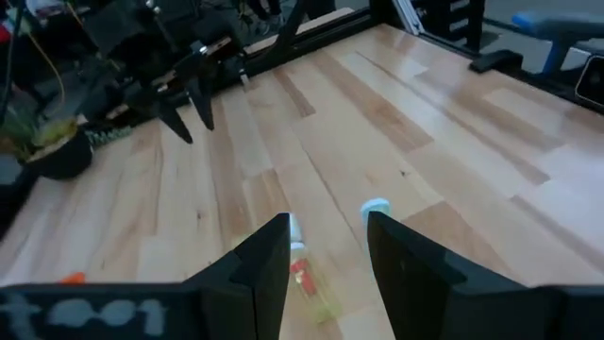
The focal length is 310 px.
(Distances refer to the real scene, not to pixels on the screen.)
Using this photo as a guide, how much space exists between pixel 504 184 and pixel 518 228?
0.048m

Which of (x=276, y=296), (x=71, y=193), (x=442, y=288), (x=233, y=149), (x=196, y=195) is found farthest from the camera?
(x=71, y=193)

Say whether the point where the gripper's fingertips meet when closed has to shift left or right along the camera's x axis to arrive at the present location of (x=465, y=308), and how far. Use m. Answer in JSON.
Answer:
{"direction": "right", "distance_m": 0.018}

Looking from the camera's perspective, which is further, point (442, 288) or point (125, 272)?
point (125, 272)

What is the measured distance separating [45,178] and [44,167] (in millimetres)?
77

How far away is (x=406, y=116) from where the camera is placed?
0.383 meters

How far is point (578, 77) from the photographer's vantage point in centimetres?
32.5

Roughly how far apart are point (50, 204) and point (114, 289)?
569mm

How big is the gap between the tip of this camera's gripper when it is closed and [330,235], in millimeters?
181

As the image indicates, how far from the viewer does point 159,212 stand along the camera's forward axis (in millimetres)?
379

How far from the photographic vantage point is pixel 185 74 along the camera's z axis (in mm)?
325

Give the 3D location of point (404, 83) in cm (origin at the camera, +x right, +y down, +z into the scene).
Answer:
(14.4, -12.9, 43.8)

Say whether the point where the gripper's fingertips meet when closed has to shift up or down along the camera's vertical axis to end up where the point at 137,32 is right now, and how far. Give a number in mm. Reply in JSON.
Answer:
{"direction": "up", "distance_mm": 150}

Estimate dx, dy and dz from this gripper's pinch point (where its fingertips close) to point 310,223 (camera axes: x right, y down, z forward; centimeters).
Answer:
(-0.4, 3.0, 19.4)

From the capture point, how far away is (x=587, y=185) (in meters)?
0.251

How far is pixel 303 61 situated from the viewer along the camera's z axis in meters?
0.590

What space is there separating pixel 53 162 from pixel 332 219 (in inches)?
18.35

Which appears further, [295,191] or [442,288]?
[295,191]

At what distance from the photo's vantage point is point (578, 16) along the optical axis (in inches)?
28.07

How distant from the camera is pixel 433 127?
13.95 inches

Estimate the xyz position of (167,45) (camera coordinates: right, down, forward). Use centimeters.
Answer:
(-14.5, -13.5, 32.3)

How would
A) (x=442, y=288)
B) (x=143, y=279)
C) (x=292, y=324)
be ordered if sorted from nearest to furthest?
(x=442, y=288), (x=292, y=324), (x=143, y=279)

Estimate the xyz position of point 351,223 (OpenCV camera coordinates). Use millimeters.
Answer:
(45, 47, 290)

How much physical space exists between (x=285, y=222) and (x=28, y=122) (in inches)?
23.60

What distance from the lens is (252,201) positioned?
34.9 cm

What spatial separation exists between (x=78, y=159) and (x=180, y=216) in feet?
0.920

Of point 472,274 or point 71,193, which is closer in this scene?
point 472,274
